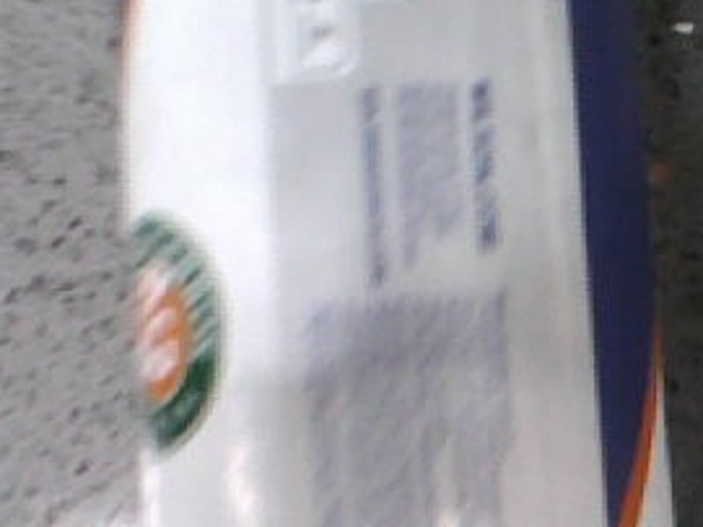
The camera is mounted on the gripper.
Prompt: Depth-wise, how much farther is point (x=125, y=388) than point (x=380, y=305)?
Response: 99 mm

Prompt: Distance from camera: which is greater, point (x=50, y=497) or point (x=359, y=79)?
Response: point (x=50, y=497)

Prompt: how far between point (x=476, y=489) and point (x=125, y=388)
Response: 113 mm

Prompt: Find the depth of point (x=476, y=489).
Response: 138 mm

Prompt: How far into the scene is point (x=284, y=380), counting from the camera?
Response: 138 mm

